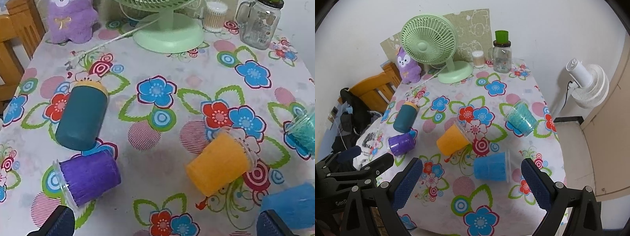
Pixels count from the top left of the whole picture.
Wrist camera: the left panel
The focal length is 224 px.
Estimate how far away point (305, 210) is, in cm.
24.3
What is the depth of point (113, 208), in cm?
30.9
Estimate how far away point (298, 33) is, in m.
0.59
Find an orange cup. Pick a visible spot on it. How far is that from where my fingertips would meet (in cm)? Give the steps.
Where the fingertips would meet: pixel (163, 202), depth ~ 13.1 cm
Orange cup: pixel (218, 169), depth ~ 28.6 cm
Ahead = object depth - fingertip depth = 28.6 - 13.1 = 15.5 cm
Right of the fingertips ~ 7.2 cm
Down from the fingertips ~ -0.2 cm
Total distance = sqrt(ahead**2 + right**2 + down**2) = sqrt(15.5**2 + 7.2**2 + (-0.2)**2) = 17.1 cm
